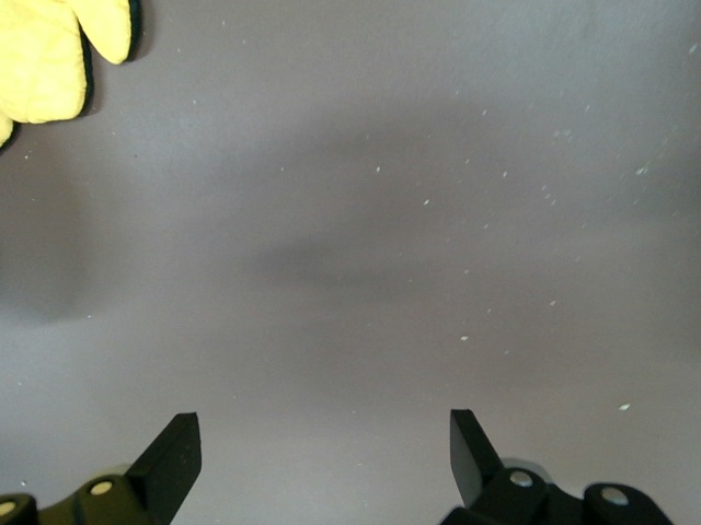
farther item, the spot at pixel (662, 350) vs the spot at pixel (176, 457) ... the spot at pixel (662, 350)
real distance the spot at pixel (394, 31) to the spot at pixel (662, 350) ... 30.1 cm
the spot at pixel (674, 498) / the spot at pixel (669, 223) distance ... 25.4 cm
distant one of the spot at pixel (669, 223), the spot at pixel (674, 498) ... the spot at pixel (674, 498)
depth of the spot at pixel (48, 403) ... 52.5 cm
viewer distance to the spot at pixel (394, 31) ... 27.4 cm
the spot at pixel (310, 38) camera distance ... 28.8 cm
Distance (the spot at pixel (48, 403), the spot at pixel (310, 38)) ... 53.6 cm
